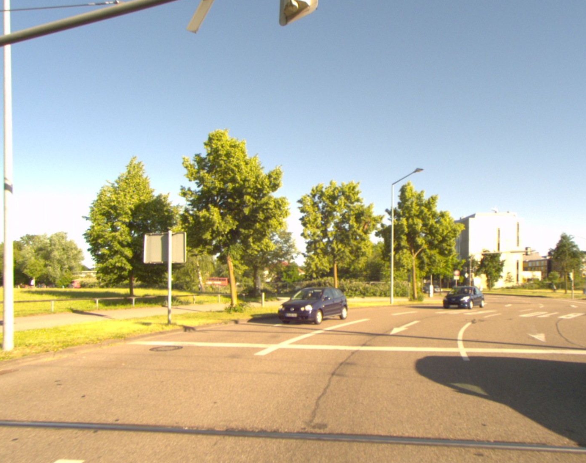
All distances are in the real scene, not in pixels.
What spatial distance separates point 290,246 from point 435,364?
2497 centimetres

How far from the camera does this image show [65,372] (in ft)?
25.1

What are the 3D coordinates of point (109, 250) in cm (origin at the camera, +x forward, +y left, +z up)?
(2256, 1037, -116)

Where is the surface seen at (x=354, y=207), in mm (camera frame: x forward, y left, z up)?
(27888, -4495, 1680)

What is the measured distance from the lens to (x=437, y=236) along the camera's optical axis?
32.0 metres

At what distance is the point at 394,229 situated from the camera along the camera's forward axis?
106ft

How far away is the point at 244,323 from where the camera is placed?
52.5 feet

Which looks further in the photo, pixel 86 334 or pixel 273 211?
pixel 273 211

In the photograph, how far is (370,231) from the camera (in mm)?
26079

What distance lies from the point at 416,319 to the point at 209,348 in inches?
523

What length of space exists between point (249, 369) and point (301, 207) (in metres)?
21.9

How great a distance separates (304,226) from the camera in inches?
1058

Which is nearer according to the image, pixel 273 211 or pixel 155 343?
pixel 155 343

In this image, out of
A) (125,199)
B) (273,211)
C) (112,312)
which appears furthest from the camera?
(125,199)

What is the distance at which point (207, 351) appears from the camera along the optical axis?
9.64 meters

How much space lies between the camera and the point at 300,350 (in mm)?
9405

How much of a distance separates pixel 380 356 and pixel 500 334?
6.44m

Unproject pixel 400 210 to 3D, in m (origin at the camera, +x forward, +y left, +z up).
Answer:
(34.29, -9.61, 1.82)

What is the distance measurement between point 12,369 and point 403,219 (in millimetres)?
30981

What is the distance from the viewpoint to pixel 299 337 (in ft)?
39.1

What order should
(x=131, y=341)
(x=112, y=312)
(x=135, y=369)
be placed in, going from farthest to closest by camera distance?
(x=112, y=312) > (x=131, y=341) > (x=135, y=369)

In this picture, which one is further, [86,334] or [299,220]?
[299,220]

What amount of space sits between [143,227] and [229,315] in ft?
27.5
